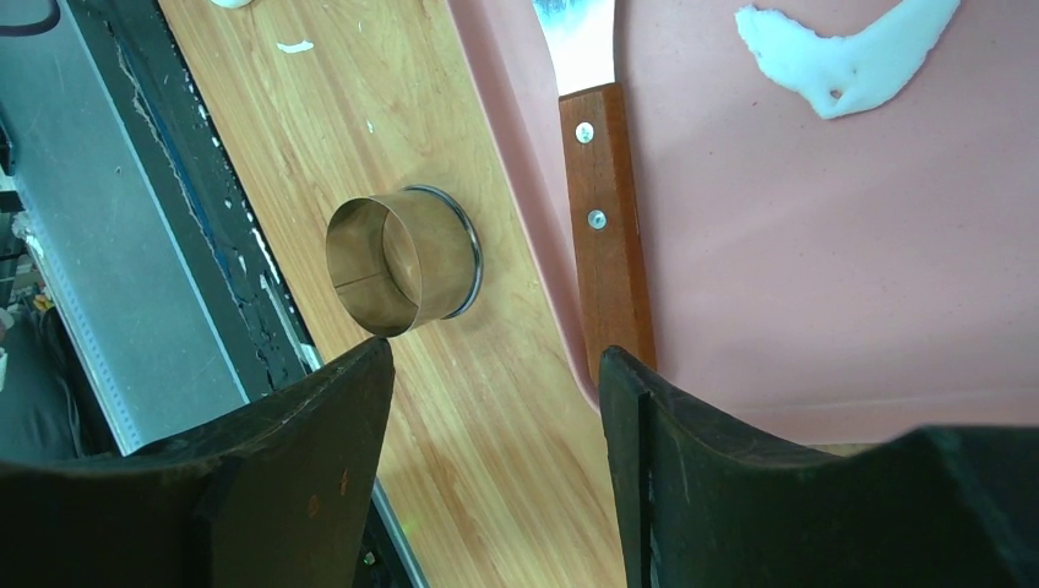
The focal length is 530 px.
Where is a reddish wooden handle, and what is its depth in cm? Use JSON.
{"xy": [597, 147], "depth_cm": 18.1}
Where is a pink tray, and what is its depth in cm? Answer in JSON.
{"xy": [842, 232], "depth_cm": 15.6}
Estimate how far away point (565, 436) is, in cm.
24.4
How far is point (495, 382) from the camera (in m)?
0.262
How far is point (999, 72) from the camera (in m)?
0.128
